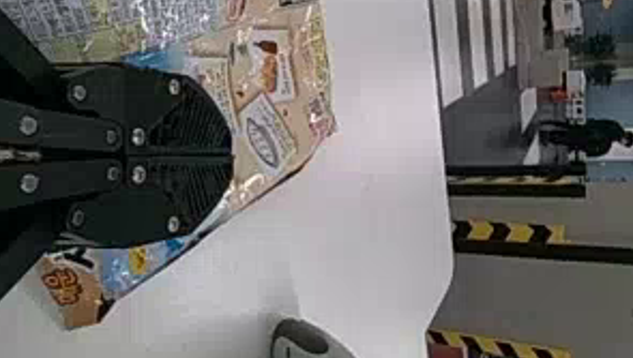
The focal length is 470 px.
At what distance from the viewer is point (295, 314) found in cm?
32.4

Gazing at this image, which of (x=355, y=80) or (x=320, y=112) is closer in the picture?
(x=320, y=112)

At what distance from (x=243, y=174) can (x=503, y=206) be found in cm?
245.5

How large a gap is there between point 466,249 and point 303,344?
4.390 feet

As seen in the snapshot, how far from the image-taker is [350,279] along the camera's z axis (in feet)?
1.293

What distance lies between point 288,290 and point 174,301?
95 millimetres

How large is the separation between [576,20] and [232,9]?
9366 millimetres

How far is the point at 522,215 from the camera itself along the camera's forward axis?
2307mm

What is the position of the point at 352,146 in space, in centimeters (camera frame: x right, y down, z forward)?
(3.2, -2.7, 39.4)

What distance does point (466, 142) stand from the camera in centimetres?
362.5

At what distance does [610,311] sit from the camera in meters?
2.041

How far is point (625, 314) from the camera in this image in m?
2.008

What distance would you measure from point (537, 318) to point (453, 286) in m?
0.439

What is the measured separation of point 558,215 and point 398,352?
2125mm

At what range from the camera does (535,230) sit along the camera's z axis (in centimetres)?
212.6

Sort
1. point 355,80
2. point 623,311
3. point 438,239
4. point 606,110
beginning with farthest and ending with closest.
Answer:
point 606,110, point 623,311, point 438,239, point 355,80

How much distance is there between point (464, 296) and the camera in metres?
2.414

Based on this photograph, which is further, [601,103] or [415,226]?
[601,103]

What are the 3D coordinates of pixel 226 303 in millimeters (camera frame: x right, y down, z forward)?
(-48, 68, 269)

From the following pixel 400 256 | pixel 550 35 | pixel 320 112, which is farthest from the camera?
pixel 550 35

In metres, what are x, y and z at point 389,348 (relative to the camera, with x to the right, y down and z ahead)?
(0.073, 0.166, 0.462)

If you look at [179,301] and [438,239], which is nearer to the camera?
[179,301]

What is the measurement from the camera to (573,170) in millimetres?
2369
